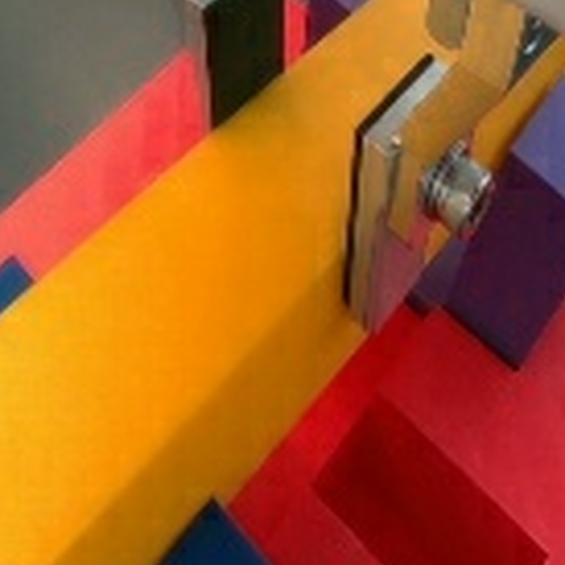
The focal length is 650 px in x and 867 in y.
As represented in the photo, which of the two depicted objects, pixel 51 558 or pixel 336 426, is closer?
pixel 51 558

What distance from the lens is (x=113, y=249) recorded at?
0.408 ft

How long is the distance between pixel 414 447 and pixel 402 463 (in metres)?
0.012

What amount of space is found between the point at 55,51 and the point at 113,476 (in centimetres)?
29.8

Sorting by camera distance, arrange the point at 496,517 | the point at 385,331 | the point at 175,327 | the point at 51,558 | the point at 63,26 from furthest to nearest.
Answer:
the point at 63,26 > the point at 385,331 > the point at 496,517 > the point at 175,327 > the point at 51,558

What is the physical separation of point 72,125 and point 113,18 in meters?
0.066

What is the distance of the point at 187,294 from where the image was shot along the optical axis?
0.392 ft

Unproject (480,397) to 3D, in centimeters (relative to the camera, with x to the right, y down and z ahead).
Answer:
(6.3, 2.8, 20.3)

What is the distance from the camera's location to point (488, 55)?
0.104m

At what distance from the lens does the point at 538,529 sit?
18.3 cm

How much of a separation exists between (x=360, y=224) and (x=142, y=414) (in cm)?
4.6

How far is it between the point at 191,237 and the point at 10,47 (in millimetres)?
281

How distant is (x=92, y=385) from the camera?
10.9 cm

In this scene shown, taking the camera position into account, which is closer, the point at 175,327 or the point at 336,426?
the point at 175,327

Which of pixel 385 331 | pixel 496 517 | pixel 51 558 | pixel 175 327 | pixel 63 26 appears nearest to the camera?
pixel 51 558

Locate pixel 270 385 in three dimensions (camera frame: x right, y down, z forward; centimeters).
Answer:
(-0.2, 1.5, 12.7)

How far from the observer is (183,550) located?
12.2cm

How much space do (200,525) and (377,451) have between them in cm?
10.8

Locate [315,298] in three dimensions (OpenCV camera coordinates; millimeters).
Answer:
(6, 3, 125)

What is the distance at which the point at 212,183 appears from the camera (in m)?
0.134

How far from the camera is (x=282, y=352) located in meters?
0.124

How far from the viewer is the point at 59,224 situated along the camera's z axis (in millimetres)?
232

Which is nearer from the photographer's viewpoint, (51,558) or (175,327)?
(51,558)
